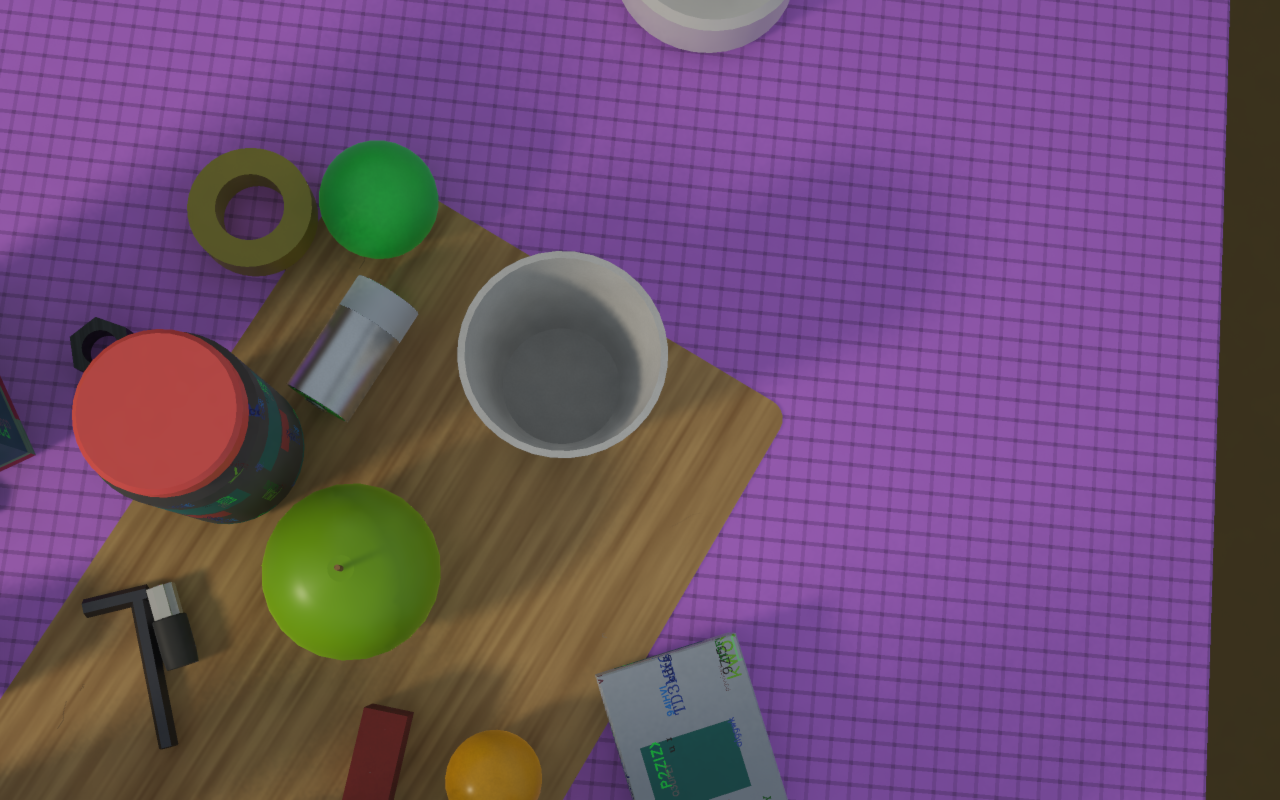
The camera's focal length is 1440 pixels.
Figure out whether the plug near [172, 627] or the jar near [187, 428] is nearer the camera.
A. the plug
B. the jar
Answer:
B.
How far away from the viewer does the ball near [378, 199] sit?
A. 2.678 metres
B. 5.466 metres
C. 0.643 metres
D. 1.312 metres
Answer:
C.
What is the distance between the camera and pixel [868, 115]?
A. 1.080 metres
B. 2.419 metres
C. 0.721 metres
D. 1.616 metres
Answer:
C.
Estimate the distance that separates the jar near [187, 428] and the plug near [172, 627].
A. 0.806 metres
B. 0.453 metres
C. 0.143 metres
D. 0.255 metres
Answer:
C.
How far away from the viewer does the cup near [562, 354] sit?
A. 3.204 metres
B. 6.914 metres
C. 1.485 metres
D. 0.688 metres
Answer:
D.
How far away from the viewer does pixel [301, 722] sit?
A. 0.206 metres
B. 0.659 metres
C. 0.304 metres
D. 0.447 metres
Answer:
B.
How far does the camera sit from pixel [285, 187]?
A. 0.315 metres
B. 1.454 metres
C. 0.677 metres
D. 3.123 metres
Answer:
C.
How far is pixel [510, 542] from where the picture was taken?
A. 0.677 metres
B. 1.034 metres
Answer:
A.
